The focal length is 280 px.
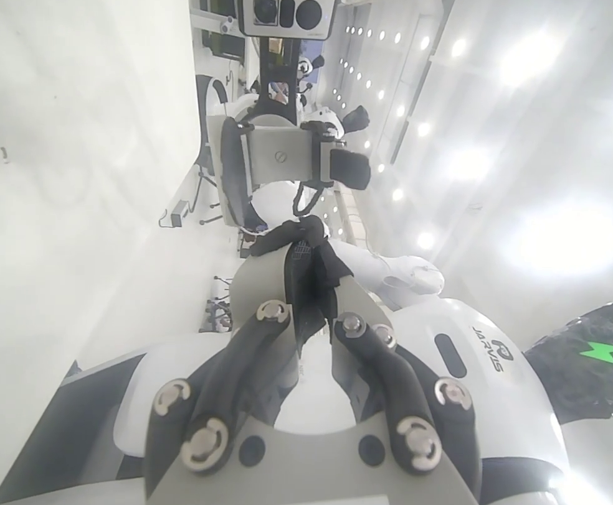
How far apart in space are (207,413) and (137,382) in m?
0.413

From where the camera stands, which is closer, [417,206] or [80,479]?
[80,479]

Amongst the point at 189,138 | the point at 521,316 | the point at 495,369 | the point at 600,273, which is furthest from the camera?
the point at 521,316

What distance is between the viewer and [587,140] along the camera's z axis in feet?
10.052

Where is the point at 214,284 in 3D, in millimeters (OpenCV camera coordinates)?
(-1412, 501, 4401)

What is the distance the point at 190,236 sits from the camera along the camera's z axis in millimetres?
3127

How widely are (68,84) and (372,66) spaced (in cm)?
721.4

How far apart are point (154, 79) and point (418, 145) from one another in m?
5.856

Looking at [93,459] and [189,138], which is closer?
[93,459]

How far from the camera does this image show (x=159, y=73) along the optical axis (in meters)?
0.456

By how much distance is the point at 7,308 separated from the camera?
0.234 m

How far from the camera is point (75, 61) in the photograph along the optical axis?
0.916 ft

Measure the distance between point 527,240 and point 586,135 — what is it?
1366 millimetres

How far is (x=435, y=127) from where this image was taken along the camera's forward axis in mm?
4987

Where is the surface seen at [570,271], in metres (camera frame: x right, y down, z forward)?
(3.253, 0.234, 3.252)

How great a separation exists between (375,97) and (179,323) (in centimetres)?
602.1

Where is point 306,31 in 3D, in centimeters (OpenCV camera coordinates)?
(0.1, -15.6, 19.7)

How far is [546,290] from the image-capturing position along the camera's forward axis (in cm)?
349.1

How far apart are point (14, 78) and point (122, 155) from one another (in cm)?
15.5

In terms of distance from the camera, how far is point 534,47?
3.490 m

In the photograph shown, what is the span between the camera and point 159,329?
2486 mm

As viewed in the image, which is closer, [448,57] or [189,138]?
[189,138]

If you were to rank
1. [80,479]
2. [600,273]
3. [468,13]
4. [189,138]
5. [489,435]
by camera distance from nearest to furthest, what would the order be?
1. [489,435]
2. [80,479]
3. [189,138]
4. [600,273]
5. [468,13]
